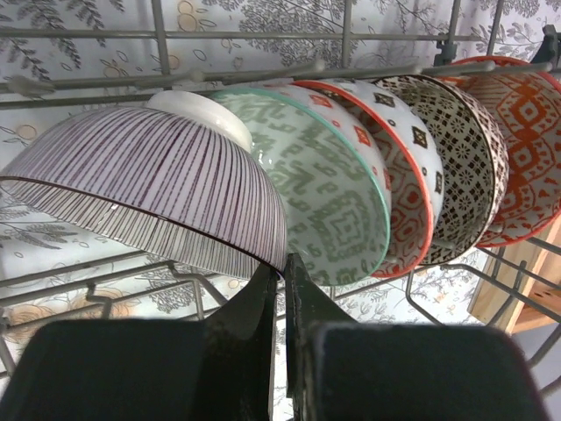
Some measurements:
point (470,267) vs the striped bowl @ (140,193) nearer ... the striped bowl @ (140,193)
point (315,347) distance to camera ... 3.4 centimetres
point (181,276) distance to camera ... 24.9 centimetres
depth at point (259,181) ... 12.3 centimetres
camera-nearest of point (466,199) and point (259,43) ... point (466,199)
